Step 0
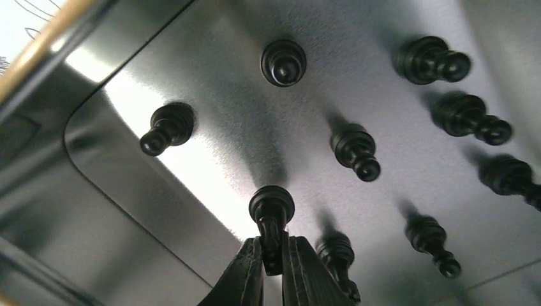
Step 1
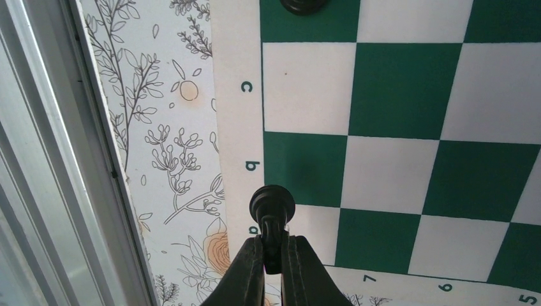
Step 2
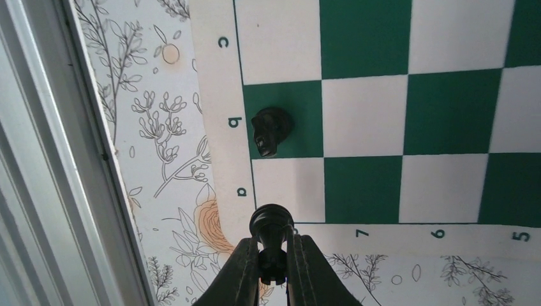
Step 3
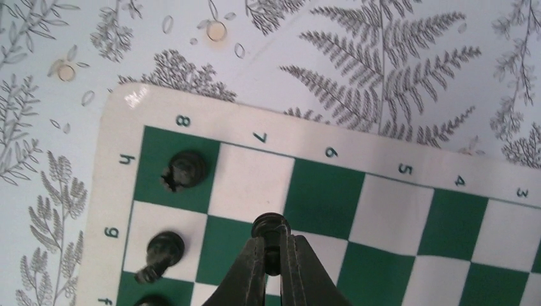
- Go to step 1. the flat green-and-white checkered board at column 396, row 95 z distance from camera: 11 centimeters
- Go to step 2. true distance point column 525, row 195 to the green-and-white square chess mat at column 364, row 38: 11 centimeters
